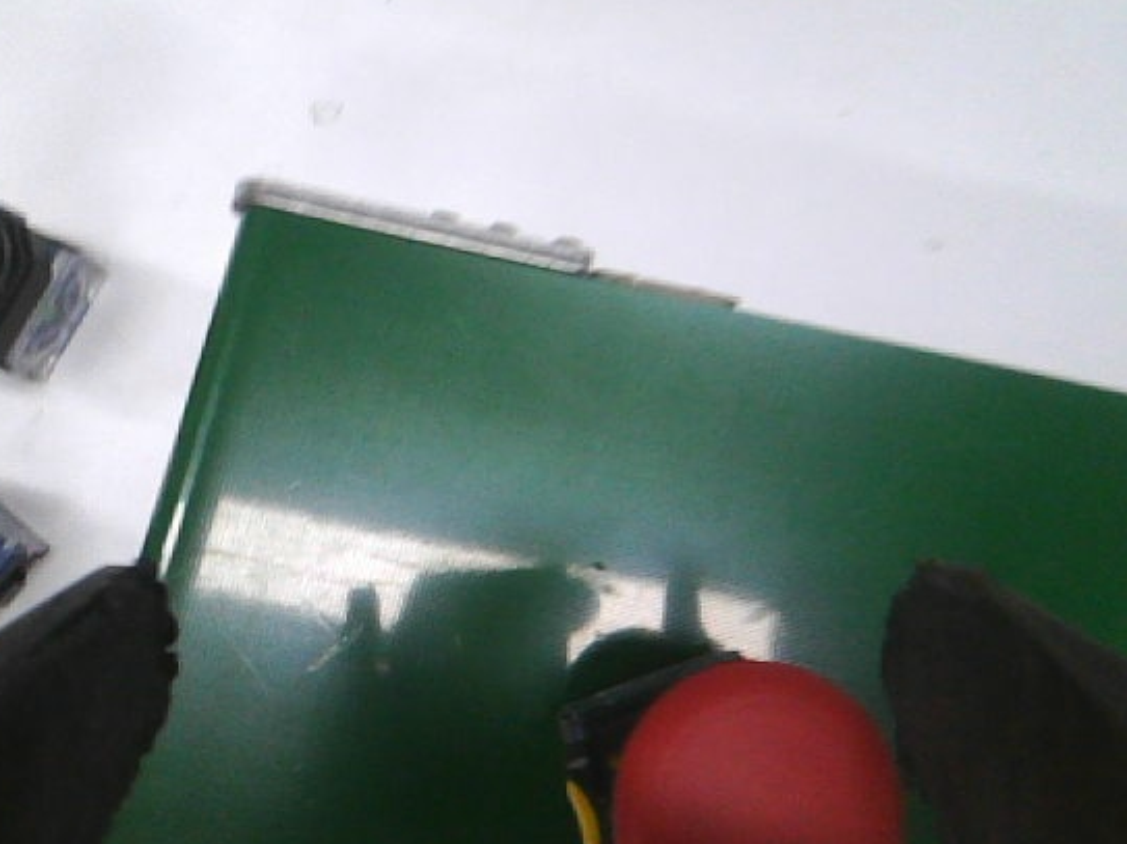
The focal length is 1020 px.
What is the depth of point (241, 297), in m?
0.22
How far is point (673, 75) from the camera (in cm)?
30.3
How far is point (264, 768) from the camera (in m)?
0.20
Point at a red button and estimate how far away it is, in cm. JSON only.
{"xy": [756, 813], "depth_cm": 13.2}
